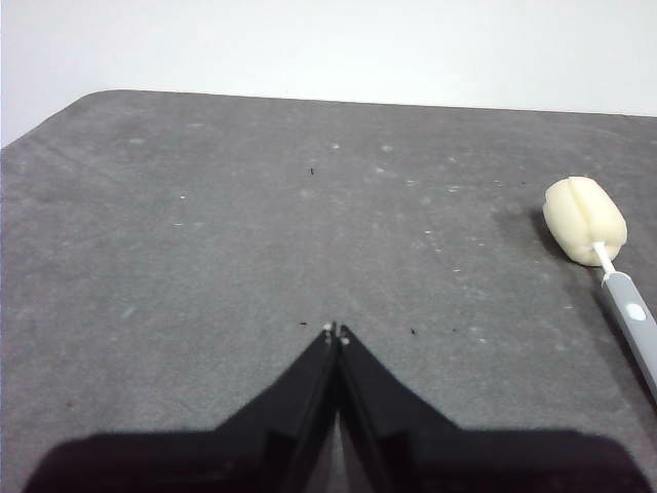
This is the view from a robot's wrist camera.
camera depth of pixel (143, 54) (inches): 27.2
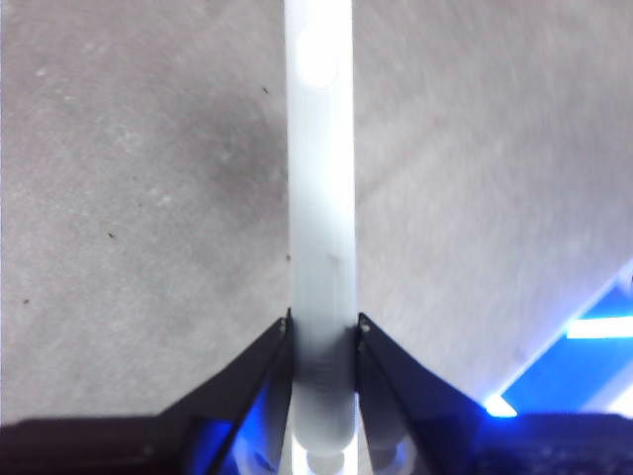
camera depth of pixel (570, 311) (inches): 11.2
